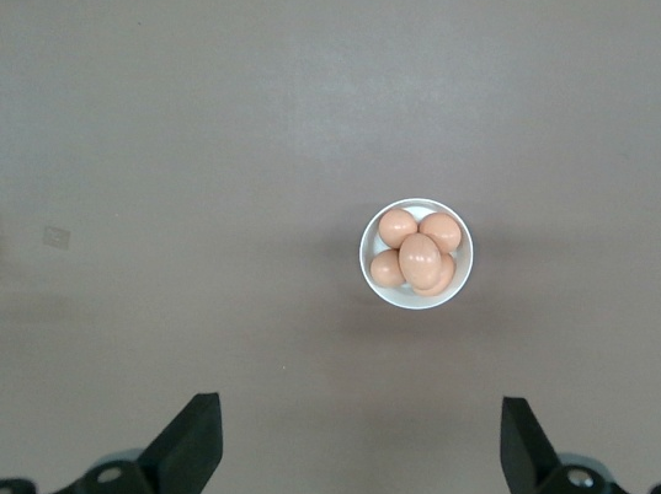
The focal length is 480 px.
Query: Pushing the light-brown egg at 438,226 from its right side in the image, would it travel toward the middle or the edge of the photo?
Result: the middle
Query: If I push the light-brown egg at 438,226 from its right side, will it move away from the centre or toward the centre of the photo?
Result: toward the centre
